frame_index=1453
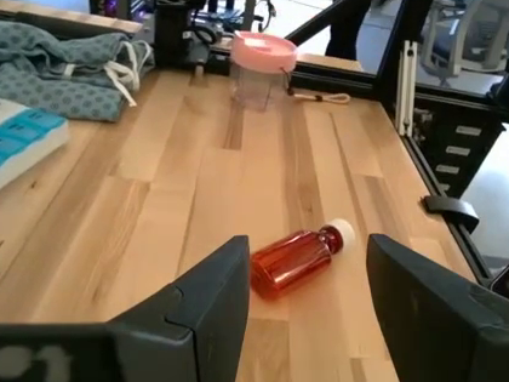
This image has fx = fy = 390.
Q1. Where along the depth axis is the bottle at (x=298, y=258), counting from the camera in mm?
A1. 318 mm

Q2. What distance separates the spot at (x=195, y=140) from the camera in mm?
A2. 481 mm

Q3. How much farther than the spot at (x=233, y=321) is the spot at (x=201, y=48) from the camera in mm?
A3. 560 mm

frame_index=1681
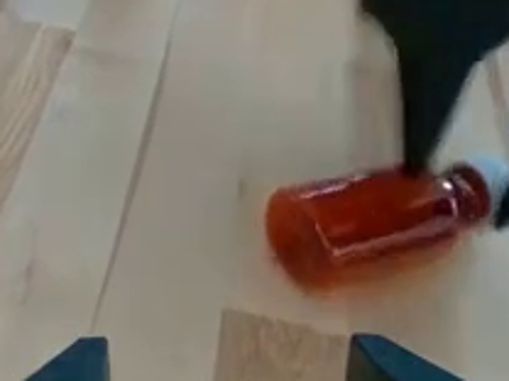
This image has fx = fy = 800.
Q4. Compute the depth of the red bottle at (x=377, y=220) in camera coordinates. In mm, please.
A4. 305 mm

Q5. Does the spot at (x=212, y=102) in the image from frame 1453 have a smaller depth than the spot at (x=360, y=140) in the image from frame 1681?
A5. no

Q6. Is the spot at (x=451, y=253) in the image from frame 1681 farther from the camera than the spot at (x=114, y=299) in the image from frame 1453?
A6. yes

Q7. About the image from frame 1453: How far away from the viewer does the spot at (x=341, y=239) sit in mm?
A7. 350 mm

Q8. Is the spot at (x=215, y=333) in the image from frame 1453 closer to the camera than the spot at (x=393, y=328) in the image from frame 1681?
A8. yes

